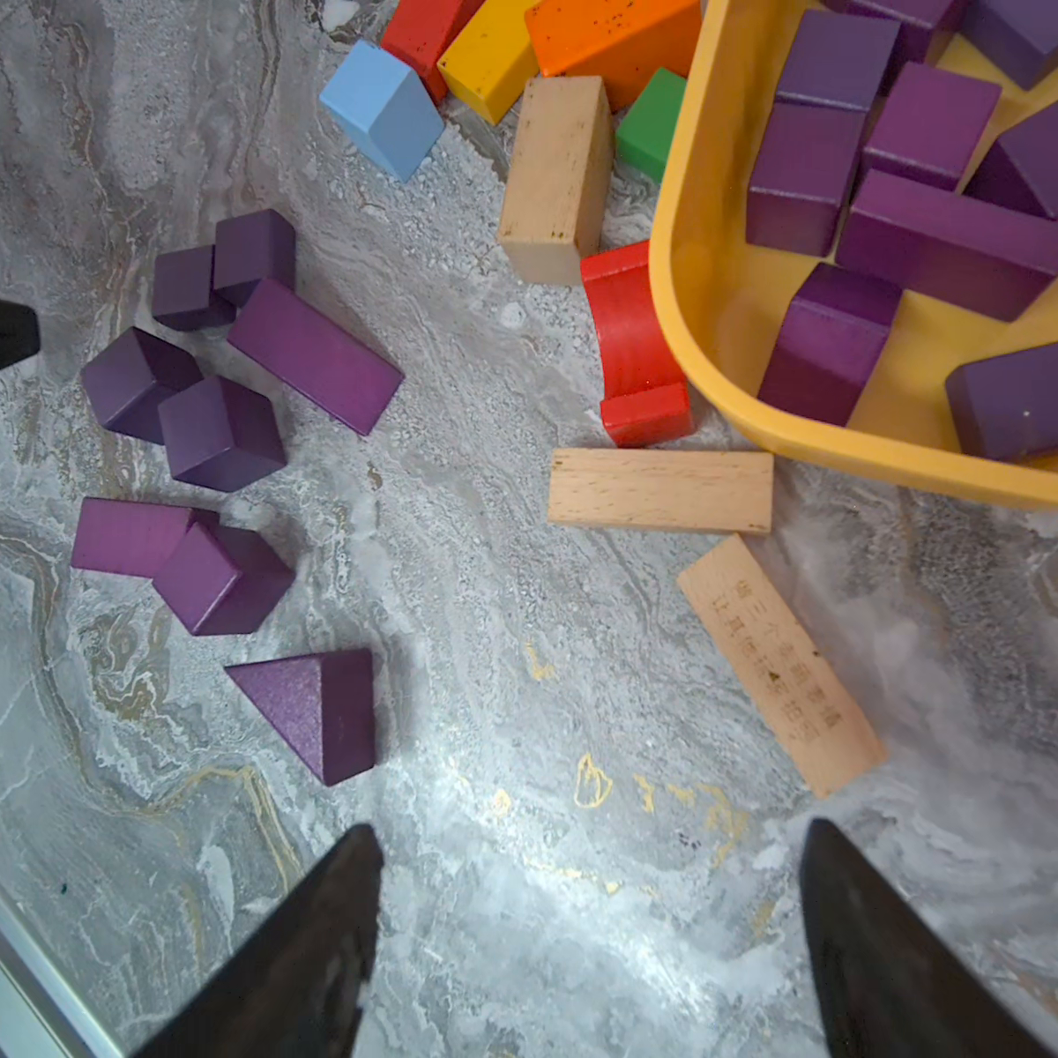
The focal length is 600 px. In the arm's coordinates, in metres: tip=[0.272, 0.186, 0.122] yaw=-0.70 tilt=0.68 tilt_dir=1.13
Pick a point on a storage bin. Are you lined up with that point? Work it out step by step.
Storage bin: pixel (925, 474)
Spot straight below the gripper: (651, 745)
Gap right in the image ≈ 0.070 m
Gap up in the image ≈ 0.066 m
Image right, in the arm's axes = (cos(yaw), sin(yaw)) = (cos(-0.70), sin(-0.70)) = (0.765, -0.644)
Image up, in the arm's axes = (-sin(yaw), cos(yaw)) = (0.644, 0.765)
Move = gap right × image right + gap up × image up = 0.070 × (0.765, -0.644) + 0.066 × (0.644, 0.765) = (0.096, 0.005) m
New position = tip + move = (0.272, 0.186) + (0.096, 0.005) = (0.368, 0.191) m
Distance to move = √(0.096² + 0.005²) = 0.096 m
Lined up (within 0.02 m)? 0.096 ≥ 0.02, so no
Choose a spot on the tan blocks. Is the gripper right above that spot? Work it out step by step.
Tan blocks: pixel (659, 489)
Spot straight below the gripper: (651, 745)
Gap right in the image ≈ 0.006 m
Gap up in the image ≈ 0.080 m
Image right, in the arm's axes = (cos(yaw), sin(yaw)) = (cos(-0.70), sin(-0.70)) = (0.765, -0.644)
Image up, in the arm's axes = (-sin(yaw), cos(yaw)) = (0.644, 0.765)
Move = gap right × image right + gap up × image up = 0.006 × (0.765, -0.644) + 0.080 × (0.644, 0.765) = (0.056, 0.057) m
New position = tip + move = (0.272, 0.186) + (0.056, 0.057) = (0.328, 0.243) m
Distance to move = √(0.056² + 0.057²) = 0.080 m
Lined up (within 0.02 m)? 0.080 ≥ 0.02, so no
